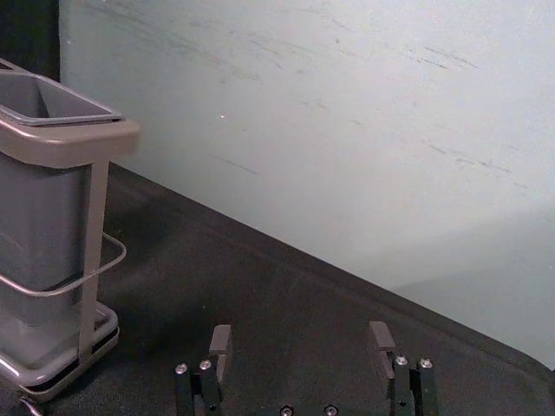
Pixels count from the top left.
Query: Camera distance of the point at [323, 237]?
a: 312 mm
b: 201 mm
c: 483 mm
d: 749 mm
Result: d
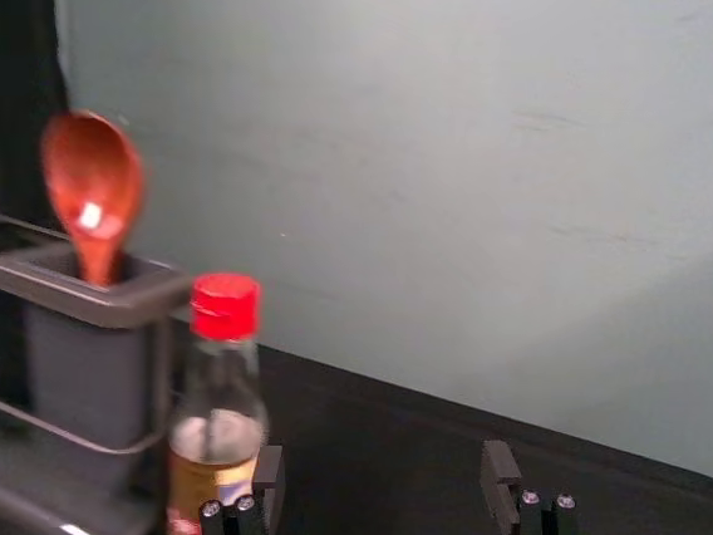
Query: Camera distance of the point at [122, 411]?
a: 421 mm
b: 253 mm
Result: b
